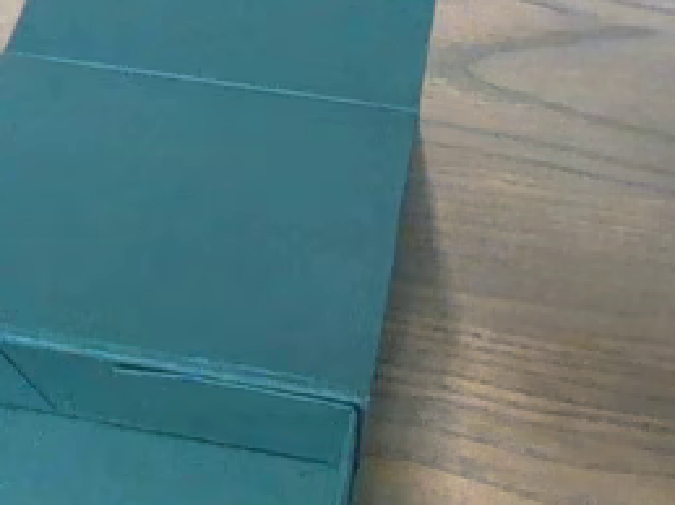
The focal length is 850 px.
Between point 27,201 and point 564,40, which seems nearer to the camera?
point 27,201

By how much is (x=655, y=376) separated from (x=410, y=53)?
18.9 centimetres

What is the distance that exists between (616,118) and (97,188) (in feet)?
0.776

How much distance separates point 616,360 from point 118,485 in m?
0.205

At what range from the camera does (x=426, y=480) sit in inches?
12.68

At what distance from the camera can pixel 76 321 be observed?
10.83 inches

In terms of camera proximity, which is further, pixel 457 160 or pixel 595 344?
pixel 457 160

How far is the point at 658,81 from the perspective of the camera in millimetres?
409

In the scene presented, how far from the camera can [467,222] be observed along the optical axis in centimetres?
37.4

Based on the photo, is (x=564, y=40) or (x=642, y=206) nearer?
(x=642, y=206)

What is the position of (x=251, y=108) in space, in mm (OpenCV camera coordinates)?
(-39, -65, 393)

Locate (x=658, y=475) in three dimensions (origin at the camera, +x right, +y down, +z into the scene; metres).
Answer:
(0.125, 0.087, 0.323)

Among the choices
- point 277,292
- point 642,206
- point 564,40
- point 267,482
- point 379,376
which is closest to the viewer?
point 277,292

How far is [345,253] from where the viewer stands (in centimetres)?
31.3

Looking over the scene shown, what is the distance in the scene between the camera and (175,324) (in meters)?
0.279

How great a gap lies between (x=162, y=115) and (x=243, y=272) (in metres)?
0.114

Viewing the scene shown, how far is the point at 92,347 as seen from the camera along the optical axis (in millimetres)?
266

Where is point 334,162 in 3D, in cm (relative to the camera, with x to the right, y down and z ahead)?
(-0.1, -3.7, 36.2)

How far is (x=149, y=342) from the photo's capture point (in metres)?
0.271

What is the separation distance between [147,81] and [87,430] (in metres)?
0.168

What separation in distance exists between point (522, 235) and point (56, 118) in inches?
8.27

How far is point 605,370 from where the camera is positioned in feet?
1.123

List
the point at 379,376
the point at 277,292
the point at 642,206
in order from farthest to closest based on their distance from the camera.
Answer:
the point at 642,206
the point at 379,376
the point at 277,292
